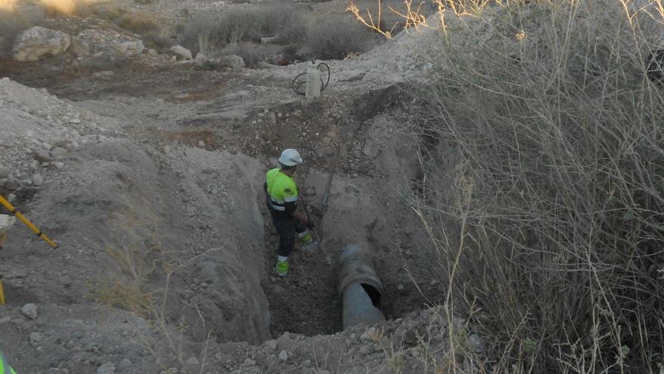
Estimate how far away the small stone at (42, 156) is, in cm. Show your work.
Endpoints: (32, 155), (51, 155)
Real span ≈ 18.5 cm
Span in the image = 51 - 32 = 19 px
Focal length ≈ 550 px
Depth = focal length · real span / span in the image = 550 · 18.5 / 19 = 535.5 cm
